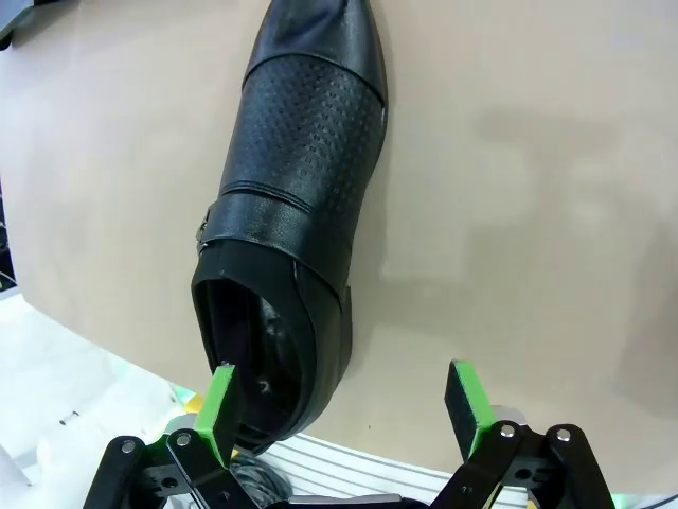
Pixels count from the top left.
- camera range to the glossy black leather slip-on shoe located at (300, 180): 6.5 inches.
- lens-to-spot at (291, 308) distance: 6.3 inches.
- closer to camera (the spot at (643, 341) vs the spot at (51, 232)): The spot at (643, 341).
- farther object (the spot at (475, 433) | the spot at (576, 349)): The spot at (576, 349).
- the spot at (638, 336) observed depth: 7.2 inches.
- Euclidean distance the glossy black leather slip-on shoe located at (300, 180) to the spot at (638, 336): 8.6 inches.
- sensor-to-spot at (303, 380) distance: 6.9 inches.
